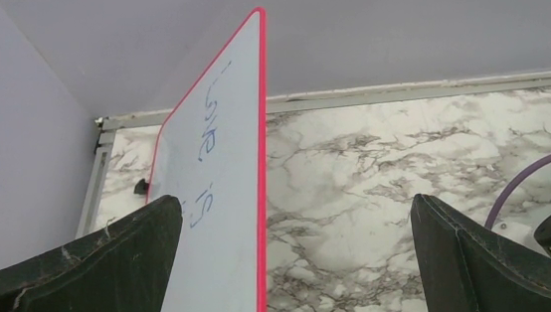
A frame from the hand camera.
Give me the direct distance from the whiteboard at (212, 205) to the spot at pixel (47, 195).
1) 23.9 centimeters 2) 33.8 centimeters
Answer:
2)
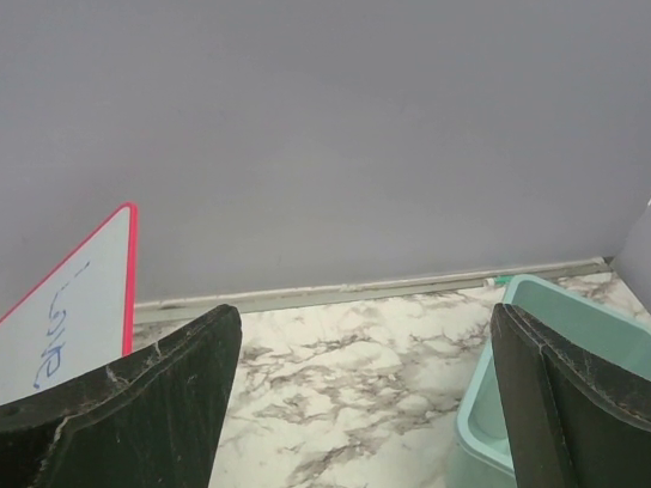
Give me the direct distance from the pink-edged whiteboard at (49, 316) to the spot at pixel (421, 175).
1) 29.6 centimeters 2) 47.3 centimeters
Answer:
2)
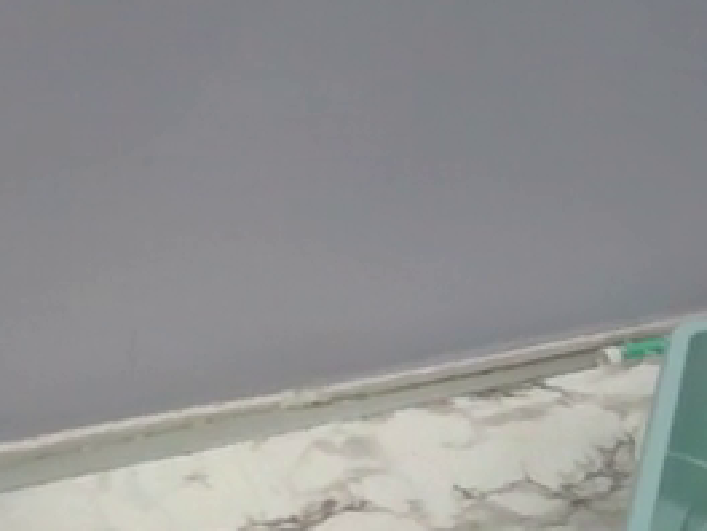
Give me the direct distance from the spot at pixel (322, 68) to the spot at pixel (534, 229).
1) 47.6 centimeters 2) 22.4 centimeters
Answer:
2)
